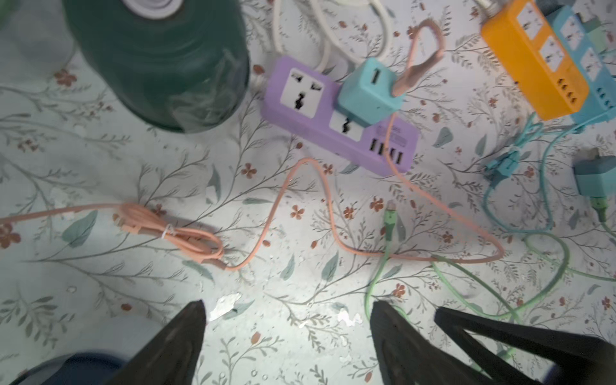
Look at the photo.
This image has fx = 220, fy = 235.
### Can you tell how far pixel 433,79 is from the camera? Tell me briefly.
25.4 cm, roughly.

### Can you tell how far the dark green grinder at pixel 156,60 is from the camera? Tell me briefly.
9.4 cm, roughly.

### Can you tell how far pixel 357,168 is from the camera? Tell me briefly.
22.9 cm, roughly.

